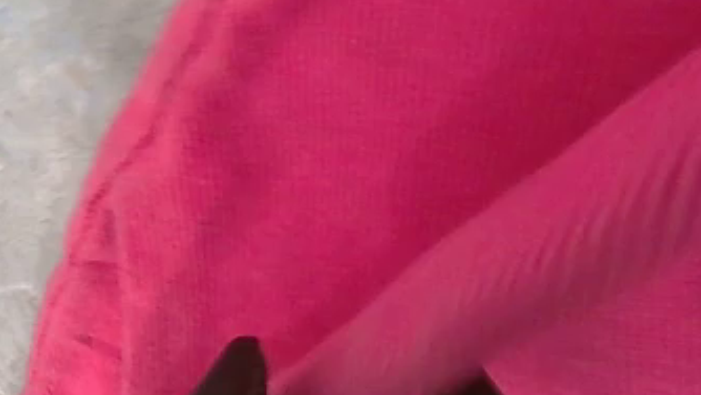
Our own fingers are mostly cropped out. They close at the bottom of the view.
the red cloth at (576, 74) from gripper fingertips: 4.5 centimetres
